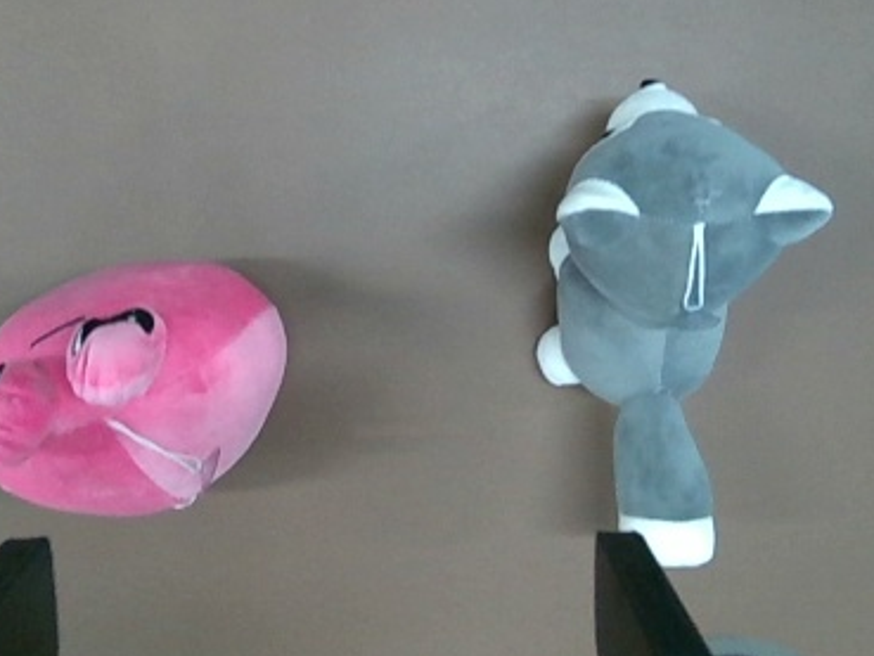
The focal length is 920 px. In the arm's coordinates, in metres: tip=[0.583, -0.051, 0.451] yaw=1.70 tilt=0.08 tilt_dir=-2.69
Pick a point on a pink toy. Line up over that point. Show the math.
Pink toy: pixel (121, 391)
Spot straight below the gripper: (383, 280)
Offset right in the image ≈ -0.121 m
Offset up in the image ≈ -0.032 m
Image right, in the arm's axes = (cos(yaw), sin(yaw)) = (cos(1.70), sin(1.70)) = (-0.129, 0.992)
Image up, in the arm's axes = (-sin(yaw), cos(yaw)) = (-0.992, -0.129)
Move = offset right × image right + offset up × image up = -0.121 × (-0.129, 0.992) + (-0.032) × (-0.992, -0.129) = (0.047, -0.116) m
Target = tip + move = (0.583, -0.051) + (0.047, -0.116) = (0.630, -0.167) m
Distance to move = √(0.047² + (-0.116)²) = 0.125 m
Lined up already (within 0.02 m)? 0.125 ≥ 0.02, so no
